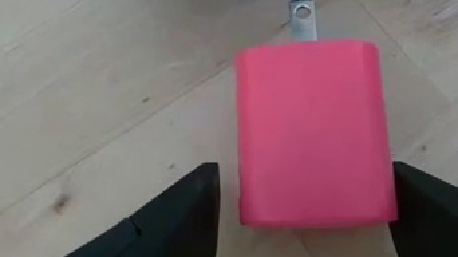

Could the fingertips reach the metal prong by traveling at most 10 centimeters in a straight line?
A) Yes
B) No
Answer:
A
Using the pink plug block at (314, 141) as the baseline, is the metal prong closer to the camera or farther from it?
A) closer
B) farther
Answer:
B
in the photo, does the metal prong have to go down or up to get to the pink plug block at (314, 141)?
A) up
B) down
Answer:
B
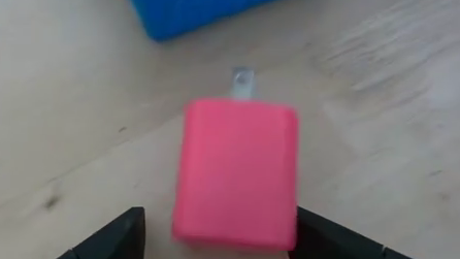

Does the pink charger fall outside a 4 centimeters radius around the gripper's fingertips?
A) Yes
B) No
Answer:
B
